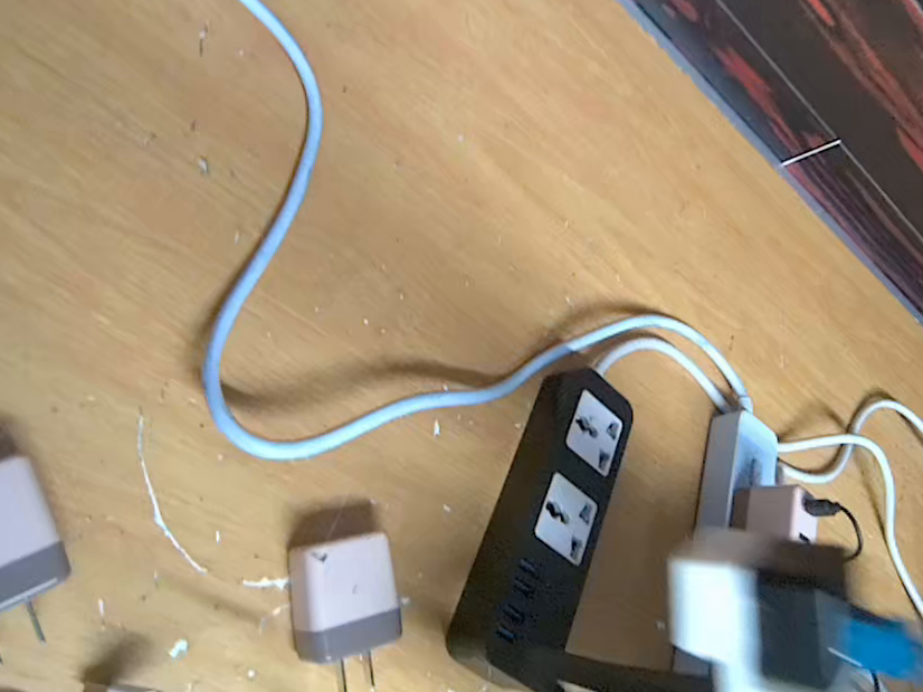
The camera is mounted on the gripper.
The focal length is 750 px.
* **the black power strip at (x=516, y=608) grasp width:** 56mm.
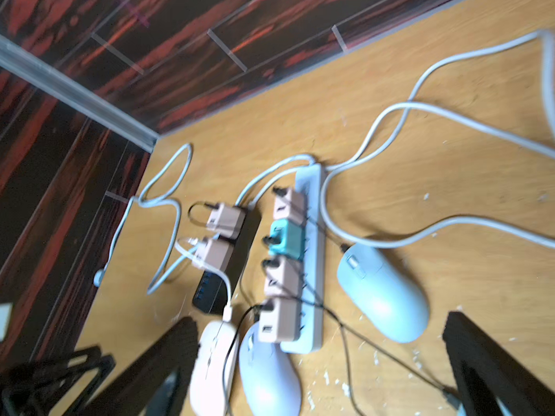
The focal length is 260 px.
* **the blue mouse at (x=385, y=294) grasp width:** 55mm.
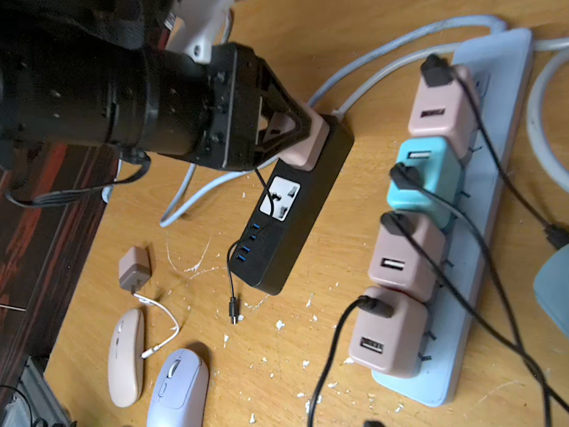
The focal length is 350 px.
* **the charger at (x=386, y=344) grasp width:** 38mm.
